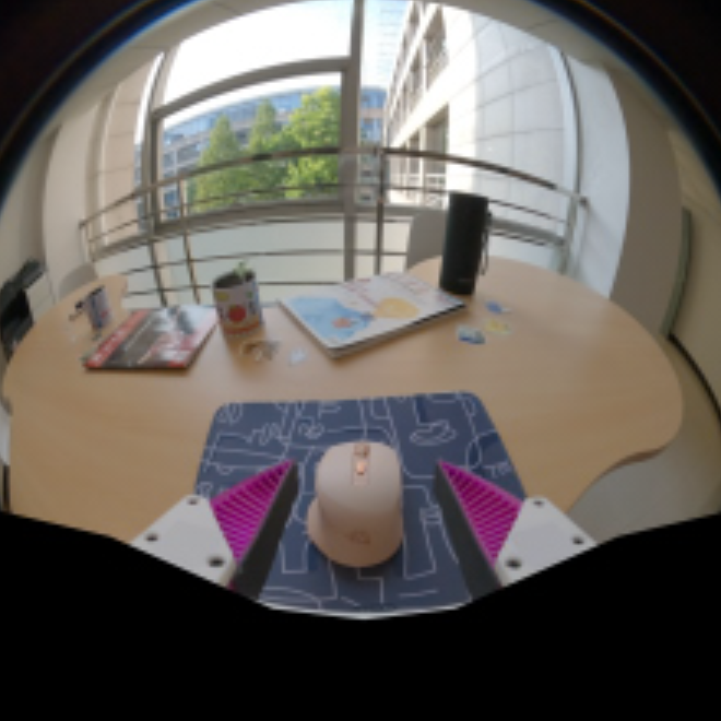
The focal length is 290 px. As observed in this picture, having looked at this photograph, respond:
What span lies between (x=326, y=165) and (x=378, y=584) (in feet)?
5.972

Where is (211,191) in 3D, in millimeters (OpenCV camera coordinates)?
(-992, -1115, 1455)

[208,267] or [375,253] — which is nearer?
[375,253]

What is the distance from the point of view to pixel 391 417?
0.980 ft

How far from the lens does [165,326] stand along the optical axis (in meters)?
0.443

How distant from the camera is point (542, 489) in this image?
217 mm

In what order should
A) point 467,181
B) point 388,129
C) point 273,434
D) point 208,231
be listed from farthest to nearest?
point 208,231, point 467,181, point 388,129, point 273,434

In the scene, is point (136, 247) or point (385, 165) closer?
point (385, 165)

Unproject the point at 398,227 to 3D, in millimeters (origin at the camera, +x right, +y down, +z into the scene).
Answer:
(226, -802, 1594)

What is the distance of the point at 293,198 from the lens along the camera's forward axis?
60.45 inches

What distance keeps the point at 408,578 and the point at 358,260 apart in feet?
5.753

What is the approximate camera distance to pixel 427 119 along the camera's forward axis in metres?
1.249

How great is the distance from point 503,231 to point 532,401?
1.732 metres

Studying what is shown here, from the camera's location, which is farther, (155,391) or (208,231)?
(208,231)

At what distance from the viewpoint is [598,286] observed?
1.268m

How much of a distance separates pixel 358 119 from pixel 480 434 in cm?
171.4

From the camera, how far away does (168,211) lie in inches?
60.71

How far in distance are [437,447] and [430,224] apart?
1.155 meters

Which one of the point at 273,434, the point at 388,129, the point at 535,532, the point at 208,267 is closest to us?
the point at 535,532

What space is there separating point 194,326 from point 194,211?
66.83 inches

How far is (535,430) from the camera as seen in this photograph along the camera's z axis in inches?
10.98

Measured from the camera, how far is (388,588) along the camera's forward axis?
15.8cm

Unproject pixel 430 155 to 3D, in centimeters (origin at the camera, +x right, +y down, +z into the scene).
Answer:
(39.0, -114.7, 126.3)
